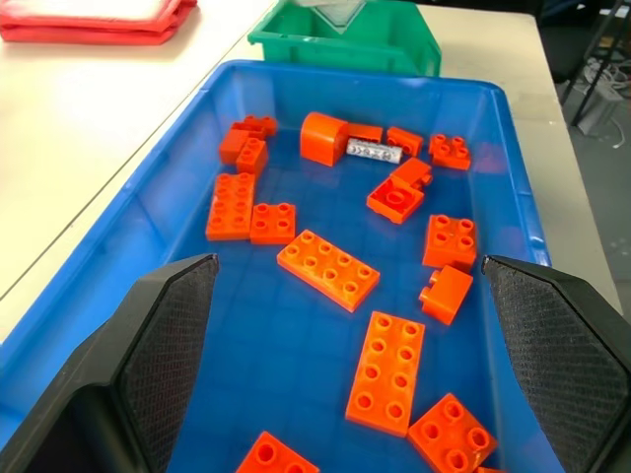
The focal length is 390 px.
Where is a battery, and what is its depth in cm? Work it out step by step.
Location: (373, 151)
Edge pixels: (347, 146), (401, 156)
Apparent size = √((401 − 347)² + (156 − 146)²) = 55 px
True size ≈ 4.4 cm
Distance from the camera = focal length × true size / apparent size = 390 × 4.4 / 55 = 31.2 cm
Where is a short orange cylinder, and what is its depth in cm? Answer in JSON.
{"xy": [323, 135], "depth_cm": 30.2}
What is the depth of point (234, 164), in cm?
31.2
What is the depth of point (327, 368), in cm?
20.6
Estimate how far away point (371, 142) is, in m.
0.317
